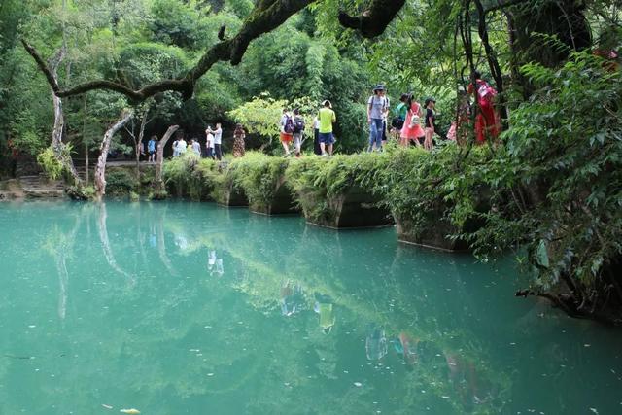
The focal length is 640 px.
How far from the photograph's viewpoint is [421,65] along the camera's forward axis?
619 cm

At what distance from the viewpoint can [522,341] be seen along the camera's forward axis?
5.98 m

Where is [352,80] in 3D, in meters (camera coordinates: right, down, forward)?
(1.80, -5.54, 27.94)

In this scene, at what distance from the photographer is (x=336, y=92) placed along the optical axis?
27594mm

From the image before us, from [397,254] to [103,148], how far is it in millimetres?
15117

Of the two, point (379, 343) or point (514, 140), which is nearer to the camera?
point (514, 140)

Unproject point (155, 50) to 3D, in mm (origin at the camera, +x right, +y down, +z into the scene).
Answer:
(-6243, -6341, 25875)

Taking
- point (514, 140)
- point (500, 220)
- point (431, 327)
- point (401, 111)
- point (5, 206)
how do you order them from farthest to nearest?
point (5, 206), point (401, 111), point (431, 327), point (500, 220), point (514, 140)

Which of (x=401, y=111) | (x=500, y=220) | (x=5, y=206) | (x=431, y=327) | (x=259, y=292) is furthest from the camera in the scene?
(x=5, y=206)

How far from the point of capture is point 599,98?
3703 millimetres

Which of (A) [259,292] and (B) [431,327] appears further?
(A) [259,292]

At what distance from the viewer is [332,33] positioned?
7988 mm

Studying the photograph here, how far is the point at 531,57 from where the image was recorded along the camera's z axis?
510 centimetres

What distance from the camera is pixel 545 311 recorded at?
270 inches

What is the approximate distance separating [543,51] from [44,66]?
144 inches

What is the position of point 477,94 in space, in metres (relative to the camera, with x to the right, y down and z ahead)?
(1.11, -0.75, 4.26)

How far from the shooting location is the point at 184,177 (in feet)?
81.3

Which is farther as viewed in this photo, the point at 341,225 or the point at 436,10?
the point at 341,225

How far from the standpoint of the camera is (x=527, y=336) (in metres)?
6.10

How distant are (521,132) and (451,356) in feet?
7.80

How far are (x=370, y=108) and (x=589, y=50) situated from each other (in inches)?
342

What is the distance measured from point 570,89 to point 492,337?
3.02m

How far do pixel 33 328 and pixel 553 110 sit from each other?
5288mm
